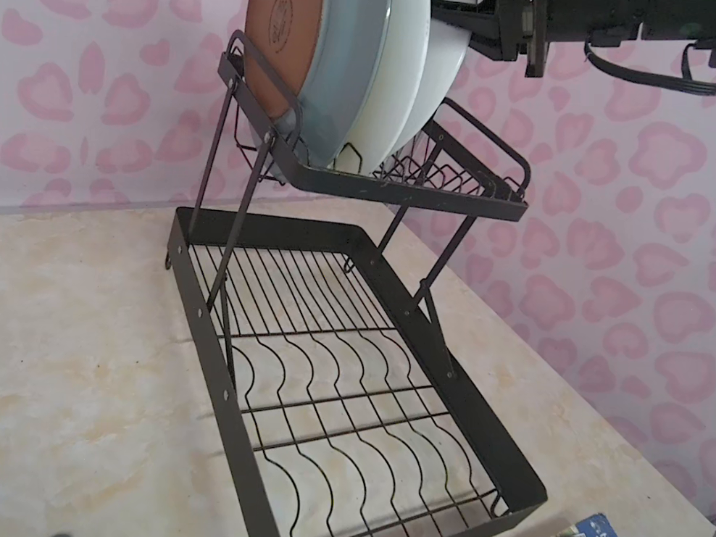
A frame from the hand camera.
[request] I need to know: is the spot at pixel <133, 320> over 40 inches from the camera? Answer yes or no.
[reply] no
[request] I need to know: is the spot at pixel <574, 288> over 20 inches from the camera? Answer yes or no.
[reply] yes
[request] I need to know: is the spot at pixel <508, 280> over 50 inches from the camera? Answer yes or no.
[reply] no
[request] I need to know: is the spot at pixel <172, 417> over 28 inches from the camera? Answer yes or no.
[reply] no
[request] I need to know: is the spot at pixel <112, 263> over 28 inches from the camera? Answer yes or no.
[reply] no
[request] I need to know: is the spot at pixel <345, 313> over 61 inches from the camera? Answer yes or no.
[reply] no
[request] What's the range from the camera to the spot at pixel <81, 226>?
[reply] 22.2 inches
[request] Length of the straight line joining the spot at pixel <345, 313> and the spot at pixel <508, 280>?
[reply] 15.5 inches
